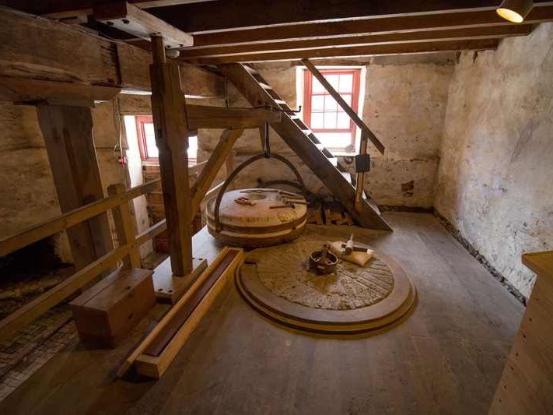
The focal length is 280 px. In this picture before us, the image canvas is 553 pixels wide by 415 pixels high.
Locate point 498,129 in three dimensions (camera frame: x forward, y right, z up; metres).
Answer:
(3.53, 2.72, 0.96)

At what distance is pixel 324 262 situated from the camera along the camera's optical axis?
307 centimetres

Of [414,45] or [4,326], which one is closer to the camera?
[4,326]

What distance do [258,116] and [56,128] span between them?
2.04 m

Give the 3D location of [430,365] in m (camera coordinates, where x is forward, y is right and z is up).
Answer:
(2.13, 1.15, -1.19)

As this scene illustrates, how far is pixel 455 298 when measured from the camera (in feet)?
9.59

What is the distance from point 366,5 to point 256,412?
10.8 ft

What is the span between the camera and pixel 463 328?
251cm

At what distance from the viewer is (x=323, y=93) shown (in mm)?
5782

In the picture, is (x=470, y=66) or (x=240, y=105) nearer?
(x=470, y=66)

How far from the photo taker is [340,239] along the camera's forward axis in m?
4.19

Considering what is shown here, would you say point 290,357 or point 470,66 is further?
point 470,66

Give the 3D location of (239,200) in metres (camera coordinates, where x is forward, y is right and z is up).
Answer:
(4.05, -0.55, 0.10)

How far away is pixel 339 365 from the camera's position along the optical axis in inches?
83.4

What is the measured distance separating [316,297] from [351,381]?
85 centimetres

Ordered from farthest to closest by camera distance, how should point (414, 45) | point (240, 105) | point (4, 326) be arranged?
point (240, 105) → point (414, 45) → point (4, 326)

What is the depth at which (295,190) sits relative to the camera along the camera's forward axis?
5823 mm

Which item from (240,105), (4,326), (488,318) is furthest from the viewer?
(240,105)

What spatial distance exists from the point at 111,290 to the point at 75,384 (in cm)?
65

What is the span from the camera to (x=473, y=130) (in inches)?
161

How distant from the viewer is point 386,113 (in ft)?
16.9

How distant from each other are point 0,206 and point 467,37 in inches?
337

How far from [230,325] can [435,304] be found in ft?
6.66
